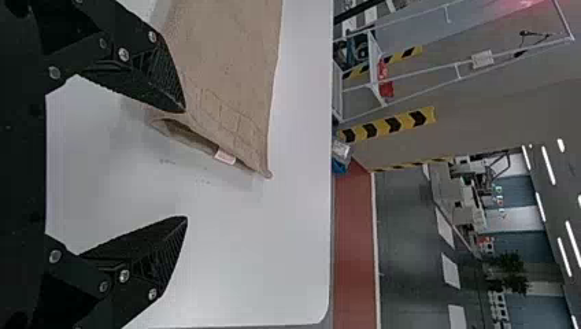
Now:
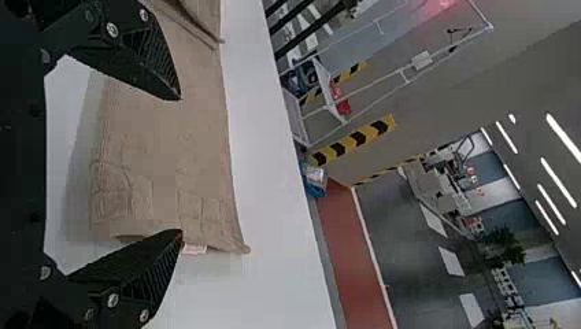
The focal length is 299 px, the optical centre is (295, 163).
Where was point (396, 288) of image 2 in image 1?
[390, 282]
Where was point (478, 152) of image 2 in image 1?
[513, 174]
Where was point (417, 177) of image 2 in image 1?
[440, 181]
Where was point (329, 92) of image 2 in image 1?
[376, 71]
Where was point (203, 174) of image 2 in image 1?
[245, 98]
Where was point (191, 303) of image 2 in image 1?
[211, 205]
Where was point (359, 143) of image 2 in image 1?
[393, 129]
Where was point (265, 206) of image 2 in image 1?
[292, 148]
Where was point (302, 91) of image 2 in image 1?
[348, 64]
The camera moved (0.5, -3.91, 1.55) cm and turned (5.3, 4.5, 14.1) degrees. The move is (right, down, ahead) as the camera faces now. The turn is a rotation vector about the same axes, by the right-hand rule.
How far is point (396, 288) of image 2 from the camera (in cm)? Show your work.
Same point in image 1: (390, 282)
Lens distortion: small
Without the rotation = (390, 282) rotated by (-5.3, -4.5, -14.1) degrees = (398, 287)
Disparity in x = 398 - 396 = 2 px, too small to triangulate
Estimated depth ≈ 315.0 cm
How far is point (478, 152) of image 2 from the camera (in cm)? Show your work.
Same point in image 1: (513, 174)
Lens distortion: small
Without the rotation = (513, 174) rotated by (-5.3, -4.5, -14.1) degrees = (479, 152)
Disparity in x = 479 - 478 = 1 px, too small to triangulate
Estimated depth ≈ 1088.3 cm
